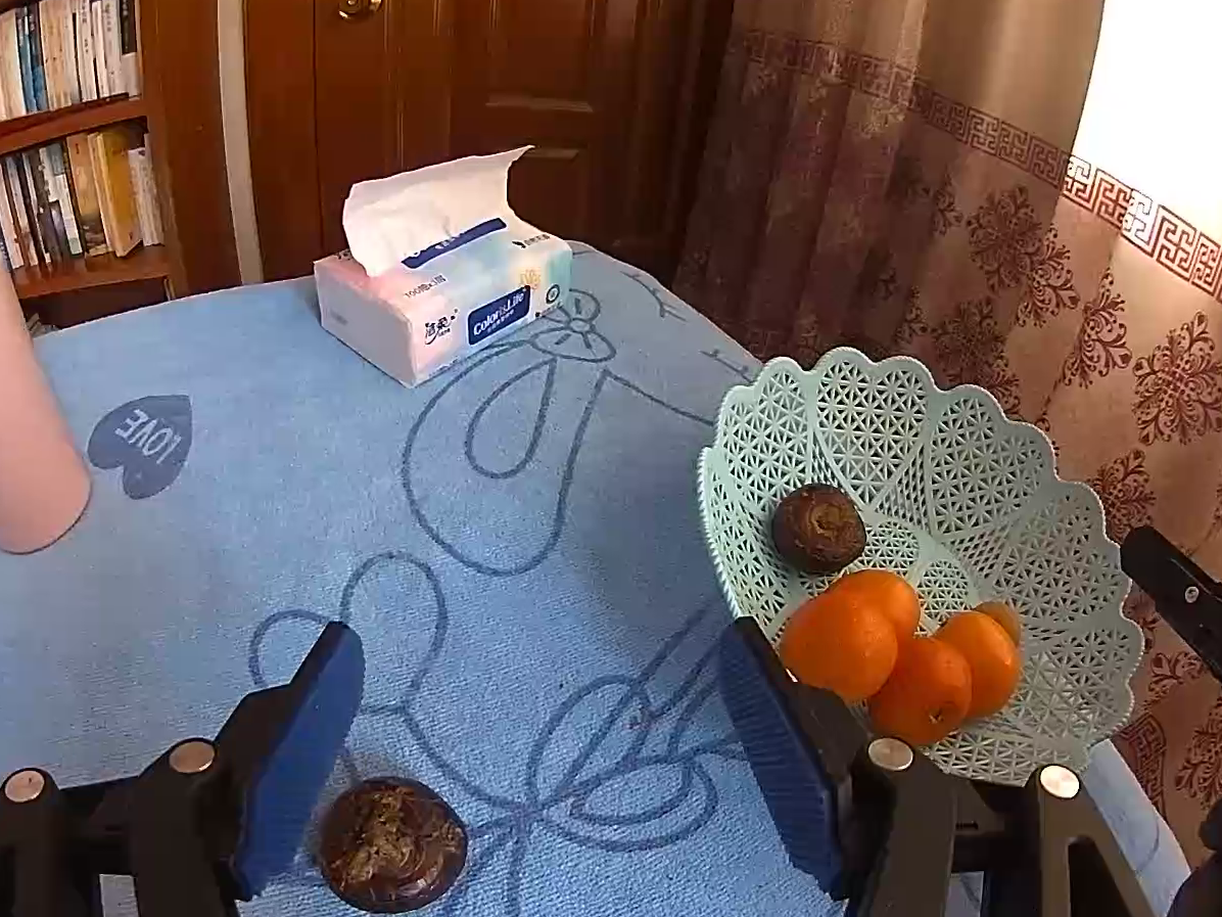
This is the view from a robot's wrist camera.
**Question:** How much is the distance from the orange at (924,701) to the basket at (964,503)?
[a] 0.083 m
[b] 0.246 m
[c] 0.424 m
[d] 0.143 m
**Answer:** d

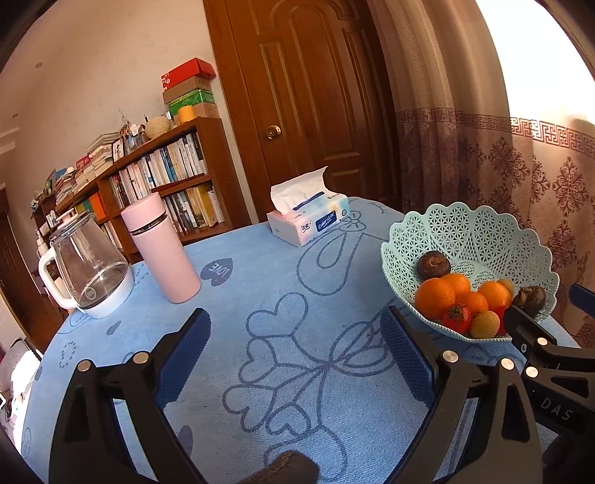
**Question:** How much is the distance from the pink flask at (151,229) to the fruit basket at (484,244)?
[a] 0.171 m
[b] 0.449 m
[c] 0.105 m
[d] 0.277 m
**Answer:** b

